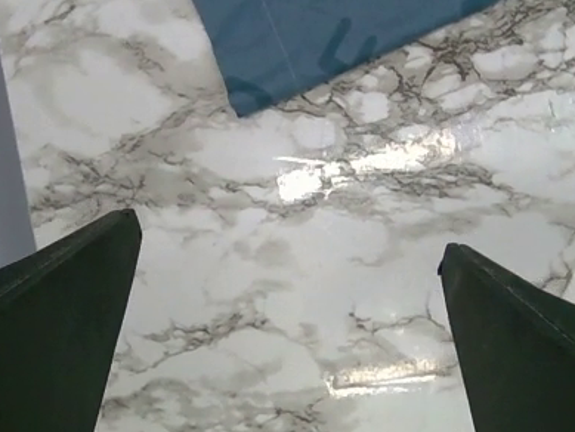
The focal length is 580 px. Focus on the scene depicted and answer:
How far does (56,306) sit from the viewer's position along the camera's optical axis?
11.0 cm

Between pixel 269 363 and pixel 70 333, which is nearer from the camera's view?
pixel 70 333

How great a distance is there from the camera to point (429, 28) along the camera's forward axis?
374mm

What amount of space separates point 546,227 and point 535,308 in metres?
0.302

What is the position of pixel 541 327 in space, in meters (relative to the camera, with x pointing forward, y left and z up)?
(0.088, -0.039, -0.017)

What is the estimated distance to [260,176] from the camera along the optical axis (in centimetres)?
42.3

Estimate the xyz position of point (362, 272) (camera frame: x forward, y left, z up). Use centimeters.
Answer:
(40.7, -5.3, -3.9)

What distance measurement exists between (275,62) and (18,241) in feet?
0.868

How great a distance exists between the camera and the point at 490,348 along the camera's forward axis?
110mm

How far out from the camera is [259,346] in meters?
0.433

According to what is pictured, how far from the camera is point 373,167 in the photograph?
39.9 cm

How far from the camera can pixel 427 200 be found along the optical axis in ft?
1.283

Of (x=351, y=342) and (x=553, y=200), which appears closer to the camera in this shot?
(x=553, y=200)

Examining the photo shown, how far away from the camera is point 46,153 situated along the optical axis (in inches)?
18.63

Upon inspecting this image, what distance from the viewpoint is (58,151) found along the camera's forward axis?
47.0 centimetres

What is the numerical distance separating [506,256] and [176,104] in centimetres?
26.1

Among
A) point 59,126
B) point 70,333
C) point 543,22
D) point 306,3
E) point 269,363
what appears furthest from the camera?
point 59,126

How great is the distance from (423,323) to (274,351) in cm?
11.1

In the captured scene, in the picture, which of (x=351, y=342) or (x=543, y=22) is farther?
(x=351, y=342)

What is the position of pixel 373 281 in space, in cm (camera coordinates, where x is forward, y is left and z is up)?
(40.6, -6.0, -4.5)

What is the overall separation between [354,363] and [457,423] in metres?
0.080

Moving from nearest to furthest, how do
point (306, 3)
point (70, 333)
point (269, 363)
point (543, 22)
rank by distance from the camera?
point (70, 333), point (543, 22), point (306, 3), point (269, 363)

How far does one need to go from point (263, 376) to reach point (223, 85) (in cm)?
21.7
